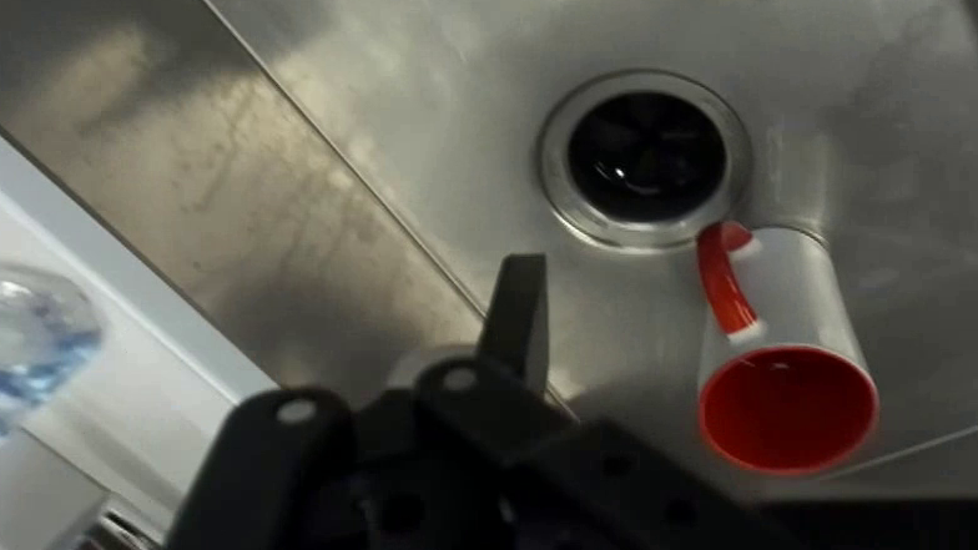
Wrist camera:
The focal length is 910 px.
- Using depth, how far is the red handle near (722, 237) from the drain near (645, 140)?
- The direct distance between the red handle near (722, 237) and the drain near (645, 140) works out to 7.4 cm.
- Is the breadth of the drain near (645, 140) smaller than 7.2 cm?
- No.
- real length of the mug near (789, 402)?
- The estimated length of the mug near (789, 402) is 13.0 cm.
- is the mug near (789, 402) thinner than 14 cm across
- Yes.
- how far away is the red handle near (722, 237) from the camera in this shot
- Seen from the camera, the red handle near (722, 237) lies at a depth of 47.2 cm.
